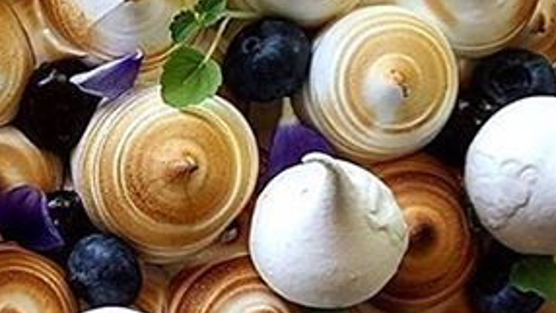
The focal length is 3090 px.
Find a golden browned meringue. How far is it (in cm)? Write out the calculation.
Pixel: (166, 172)
Endpoints: (72, 172), (255, 173)
Span in pixels = √((255 − 72)² + (173 − 172)²) = 183 px
Actual span ≈ 3.1 cm
Depth = focal length × actual span / span in pixels = 3090 × 3.1 / 183 = 52.3 cm
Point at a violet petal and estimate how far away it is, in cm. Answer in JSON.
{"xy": [26, 218], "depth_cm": 53.6}
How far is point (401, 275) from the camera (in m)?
0.545
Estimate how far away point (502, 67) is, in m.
0.556
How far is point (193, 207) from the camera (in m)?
0.530
